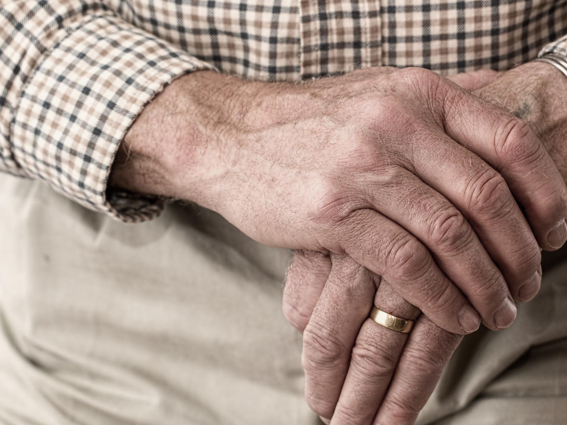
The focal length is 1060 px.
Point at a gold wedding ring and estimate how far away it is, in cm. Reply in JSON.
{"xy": [390, 320], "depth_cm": 50.7}
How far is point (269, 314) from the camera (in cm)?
60.5
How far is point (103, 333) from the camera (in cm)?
60.8
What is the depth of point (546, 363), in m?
0.58
